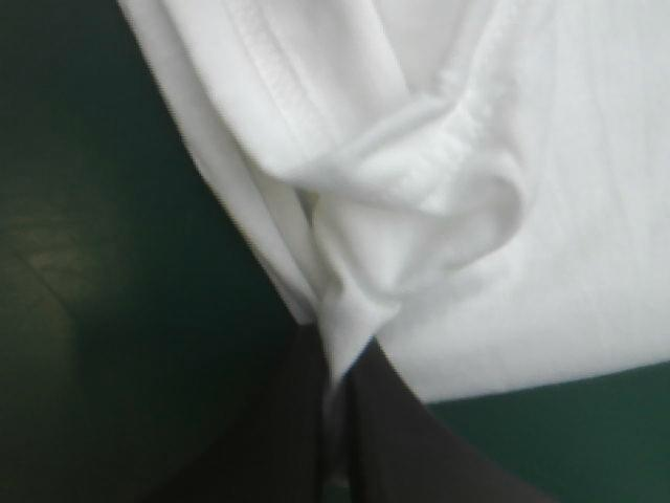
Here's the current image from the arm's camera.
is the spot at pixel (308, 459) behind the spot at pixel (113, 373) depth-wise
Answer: No.
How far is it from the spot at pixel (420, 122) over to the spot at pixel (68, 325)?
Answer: Around 92 millimeters, point to point.
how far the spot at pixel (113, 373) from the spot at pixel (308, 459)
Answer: Close to 71 millimeters.
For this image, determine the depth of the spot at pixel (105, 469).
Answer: Estimated at 124 millimeters.
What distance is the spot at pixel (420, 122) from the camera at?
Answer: The spot at pixel (420, 122) sits about 116 millimeters away.
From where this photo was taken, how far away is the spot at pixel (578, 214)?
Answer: I'd say 127 millimeters.
